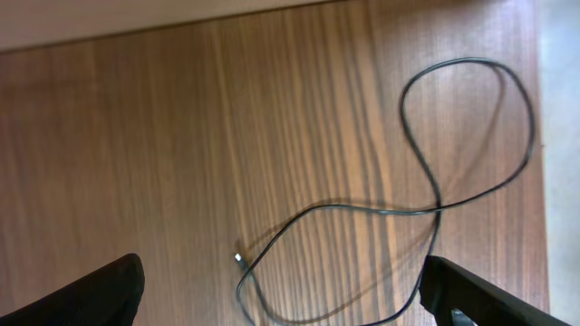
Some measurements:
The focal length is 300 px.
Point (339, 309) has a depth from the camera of 292 mm.
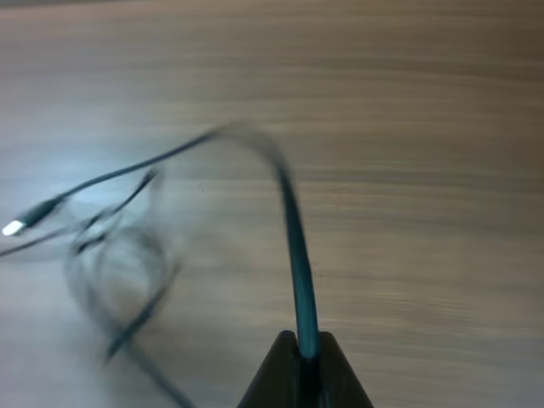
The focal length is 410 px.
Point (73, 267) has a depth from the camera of 479 mm.
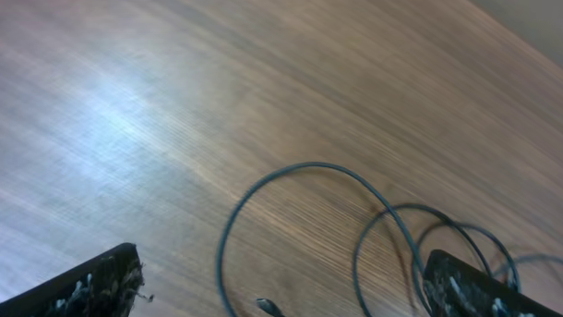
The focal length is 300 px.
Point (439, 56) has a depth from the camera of 354 mm.
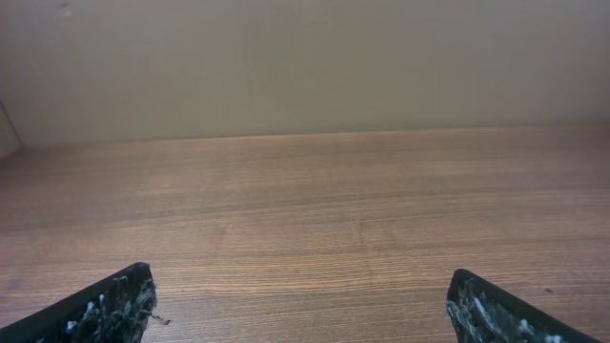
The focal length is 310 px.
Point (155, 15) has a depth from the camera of 518 mm.
